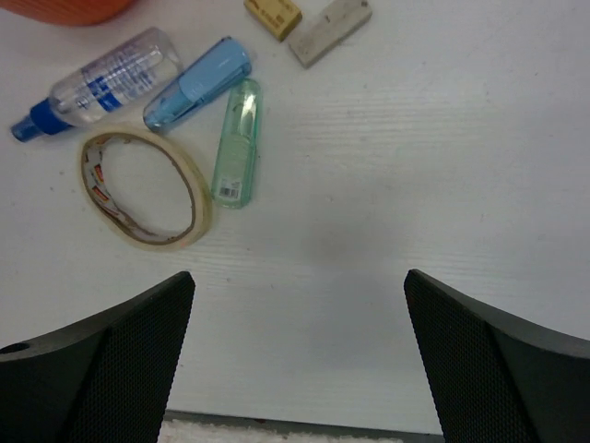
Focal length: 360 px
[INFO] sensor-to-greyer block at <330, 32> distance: 228 mm
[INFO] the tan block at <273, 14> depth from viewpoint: 229 mm
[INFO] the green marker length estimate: 87 mm
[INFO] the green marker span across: 25 mm
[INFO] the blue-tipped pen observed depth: 240 mm
